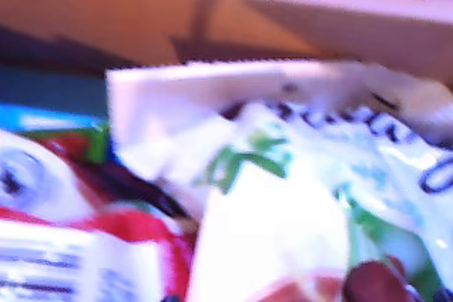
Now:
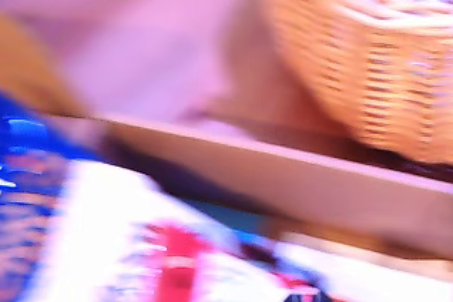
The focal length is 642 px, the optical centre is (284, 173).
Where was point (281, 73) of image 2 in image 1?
out of view
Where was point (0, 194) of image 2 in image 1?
out of view
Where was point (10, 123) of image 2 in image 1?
out of view
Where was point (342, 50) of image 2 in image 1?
out of view
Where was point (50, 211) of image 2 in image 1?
out of view
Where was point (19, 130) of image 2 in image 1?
out of view
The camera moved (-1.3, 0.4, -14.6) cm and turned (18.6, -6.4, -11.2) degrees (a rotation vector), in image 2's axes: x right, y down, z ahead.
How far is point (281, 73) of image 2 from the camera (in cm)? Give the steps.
In image 1: out of view, so can't triangulate
Depth by eye ≈ 41.5 cm
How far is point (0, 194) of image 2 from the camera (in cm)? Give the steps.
In image 1: out of view, so can't triangulate
Depth by eye ≈ 27.2 cm
